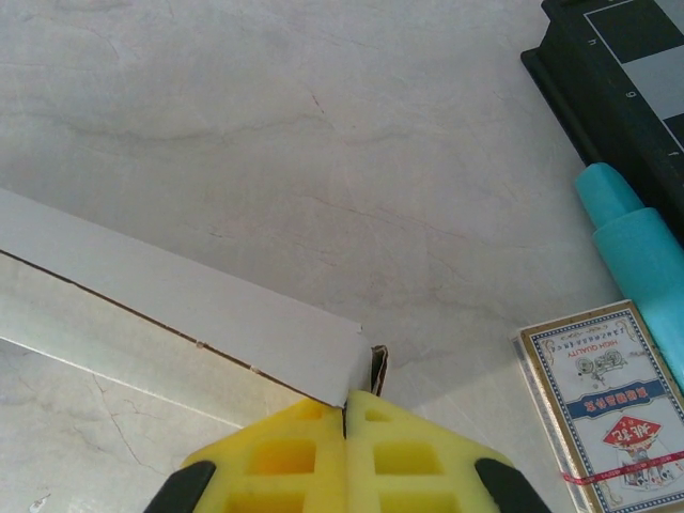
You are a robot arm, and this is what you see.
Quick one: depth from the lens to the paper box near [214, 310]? 0.097 m.
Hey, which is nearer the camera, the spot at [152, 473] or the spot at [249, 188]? The spot at [152, 473].
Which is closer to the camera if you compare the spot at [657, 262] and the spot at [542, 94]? The spot at [657, 262].
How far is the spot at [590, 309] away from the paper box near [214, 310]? 0.209 m.
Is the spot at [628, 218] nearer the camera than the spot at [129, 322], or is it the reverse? The spot at [129, 322].
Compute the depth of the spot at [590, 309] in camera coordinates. 0.225 m.
